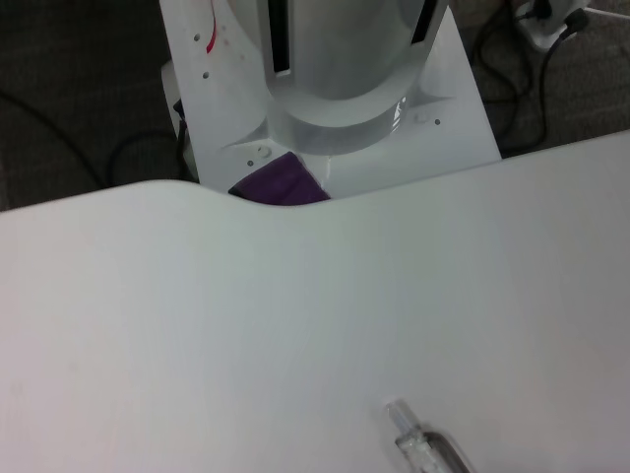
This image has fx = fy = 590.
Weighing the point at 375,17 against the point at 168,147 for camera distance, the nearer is the point at 375,17.
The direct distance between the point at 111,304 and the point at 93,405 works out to 3.7 cm.
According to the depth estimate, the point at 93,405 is 21.8 cm from the camera.
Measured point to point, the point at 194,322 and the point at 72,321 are 4.5 cm apart.
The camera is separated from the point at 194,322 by 22.7 cm.
